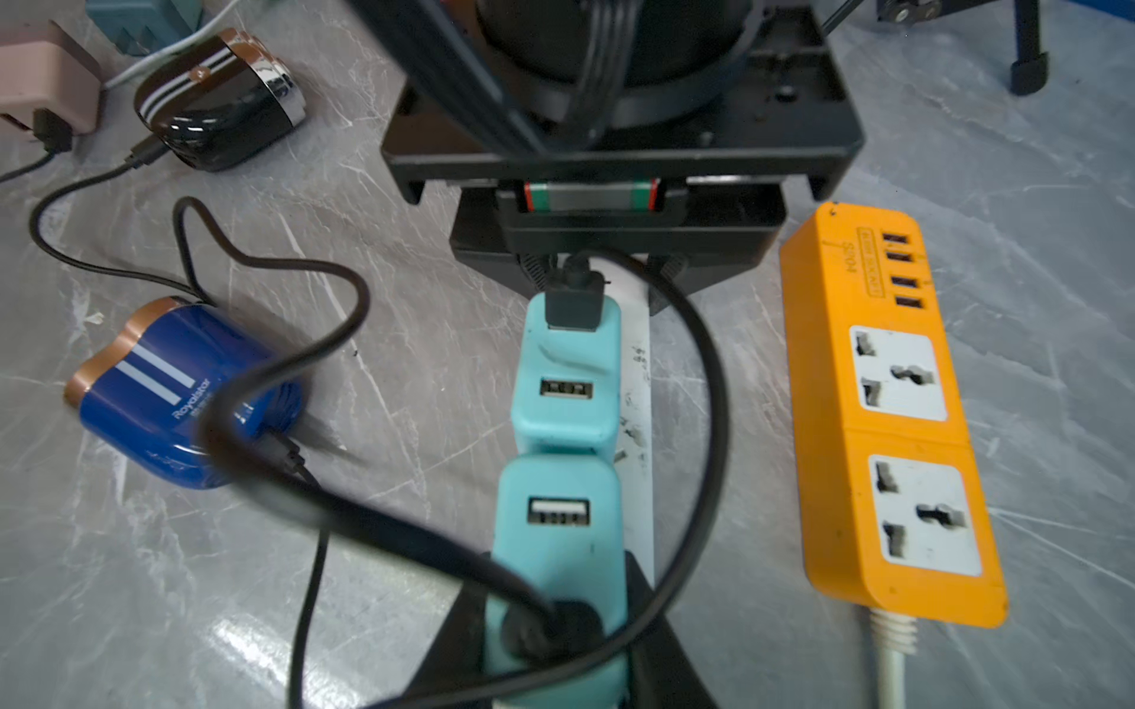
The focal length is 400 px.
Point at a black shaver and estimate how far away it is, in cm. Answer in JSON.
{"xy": [222, 98], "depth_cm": 19.8}
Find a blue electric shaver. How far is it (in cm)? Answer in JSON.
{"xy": [179, 393], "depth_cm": 14.7}
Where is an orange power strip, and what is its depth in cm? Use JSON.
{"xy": [884, 406], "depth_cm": 15.4}
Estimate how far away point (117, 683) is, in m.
0.140
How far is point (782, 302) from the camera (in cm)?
20.4
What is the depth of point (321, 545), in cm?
15.8
